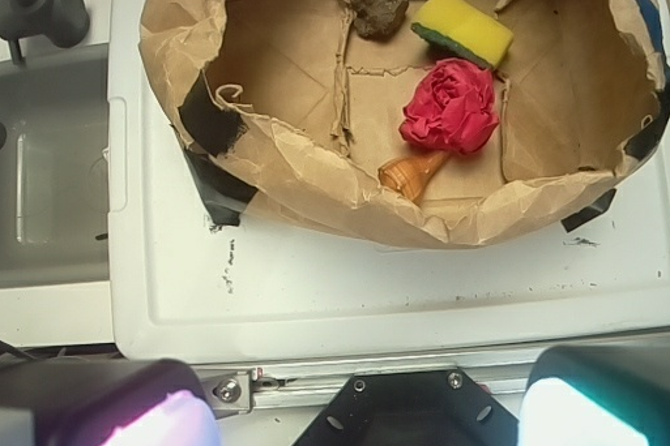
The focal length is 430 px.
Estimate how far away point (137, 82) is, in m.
0.308
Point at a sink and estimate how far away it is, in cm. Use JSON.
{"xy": [26, 176], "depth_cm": 38.1}
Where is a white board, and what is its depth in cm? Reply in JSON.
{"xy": [387, 292], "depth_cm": 28.7}
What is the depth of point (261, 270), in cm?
29.2
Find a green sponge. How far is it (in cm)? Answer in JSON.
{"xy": [462, 28], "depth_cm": 26.1}
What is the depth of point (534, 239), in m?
0.286
